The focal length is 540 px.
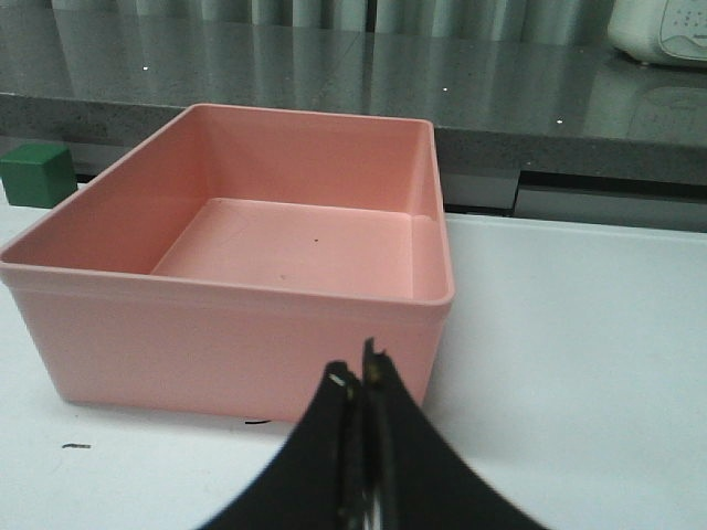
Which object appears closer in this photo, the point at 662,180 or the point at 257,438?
the point at 257,438

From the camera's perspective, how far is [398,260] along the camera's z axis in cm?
49.9

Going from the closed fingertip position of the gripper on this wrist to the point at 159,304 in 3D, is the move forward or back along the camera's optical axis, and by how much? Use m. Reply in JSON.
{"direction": "forward", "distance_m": 0.164}

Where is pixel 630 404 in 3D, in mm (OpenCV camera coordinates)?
(182, 99, 356)

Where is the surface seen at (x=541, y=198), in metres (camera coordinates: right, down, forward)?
(0.207, -0.058, 0.588)

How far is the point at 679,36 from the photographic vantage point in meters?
0.860

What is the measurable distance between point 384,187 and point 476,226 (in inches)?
4.10

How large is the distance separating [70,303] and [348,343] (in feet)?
0.480

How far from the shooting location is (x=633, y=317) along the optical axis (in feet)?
1.445

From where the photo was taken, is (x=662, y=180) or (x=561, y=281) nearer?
(x=561, y=281)

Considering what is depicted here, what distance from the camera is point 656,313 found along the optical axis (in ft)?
1.470

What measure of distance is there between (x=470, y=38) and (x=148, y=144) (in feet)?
2.886

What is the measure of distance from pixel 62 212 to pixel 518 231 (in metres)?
0.416

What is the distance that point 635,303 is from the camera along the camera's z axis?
0.460 meters

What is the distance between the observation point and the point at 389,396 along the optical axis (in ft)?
0.309

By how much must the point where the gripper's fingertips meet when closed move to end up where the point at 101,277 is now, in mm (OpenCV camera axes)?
(-128, -19, 158)

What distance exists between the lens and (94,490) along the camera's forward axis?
28.3cm

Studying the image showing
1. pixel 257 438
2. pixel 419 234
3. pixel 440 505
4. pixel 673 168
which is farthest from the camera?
pixel 673 168

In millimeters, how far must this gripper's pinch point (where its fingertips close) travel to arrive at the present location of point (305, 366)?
184

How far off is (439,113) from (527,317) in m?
0.266

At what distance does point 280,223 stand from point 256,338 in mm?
270

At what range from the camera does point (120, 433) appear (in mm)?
315

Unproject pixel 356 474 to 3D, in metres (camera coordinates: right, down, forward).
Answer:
(0.001, 0.036, 0.089)

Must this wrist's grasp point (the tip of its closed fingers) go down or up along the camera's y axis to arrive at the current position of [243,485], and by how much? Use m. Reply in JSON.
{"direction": "down", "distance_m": 0.091}

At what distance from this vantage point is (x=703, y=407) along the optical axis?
0.356 metres

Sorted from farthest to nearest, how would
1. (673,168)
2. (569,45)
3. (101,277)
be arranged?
(569,45)
(673,168)
(101,277)

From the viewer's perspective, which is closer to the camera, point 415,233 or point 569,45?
point 415,233
